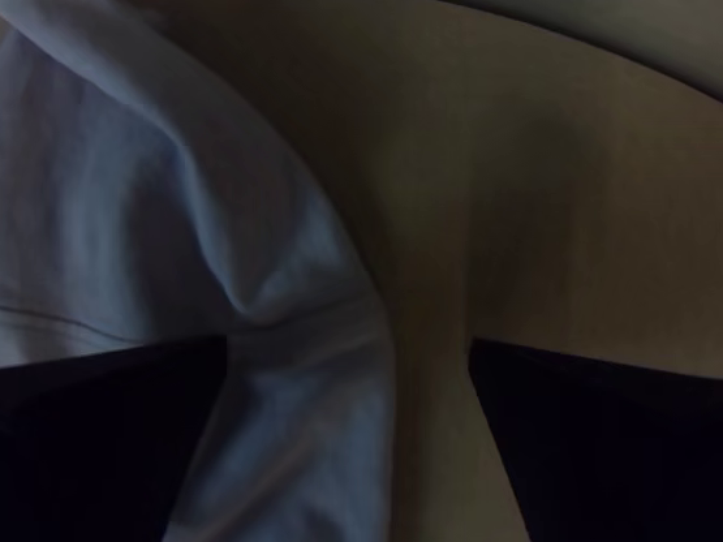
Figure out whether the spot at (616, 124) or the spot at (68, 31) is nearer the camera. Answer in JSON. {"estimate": "spot at (68, 31)"}
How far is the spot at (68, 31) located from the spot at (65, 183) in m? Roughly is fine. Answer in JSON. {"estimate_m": 0.04}
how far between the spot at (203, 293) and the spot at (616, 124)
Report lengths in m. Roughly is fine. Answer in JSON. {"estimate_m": 0.14}
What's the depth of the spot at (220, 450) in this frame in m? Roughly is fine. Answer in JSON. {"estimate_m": 0.12}
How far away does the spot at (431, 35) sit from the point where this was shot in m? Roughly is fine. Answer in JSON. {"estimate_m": 0.13}
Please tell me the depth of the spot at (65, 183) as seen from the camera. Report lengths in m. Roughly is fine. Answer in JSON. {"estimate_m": 0.10}
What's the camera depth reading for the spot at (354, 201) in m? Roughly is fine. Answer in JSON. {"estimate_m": 0.12}
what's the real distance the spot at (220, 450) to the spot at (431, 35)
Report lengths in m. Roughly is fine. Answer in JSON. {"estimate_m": 0.14}
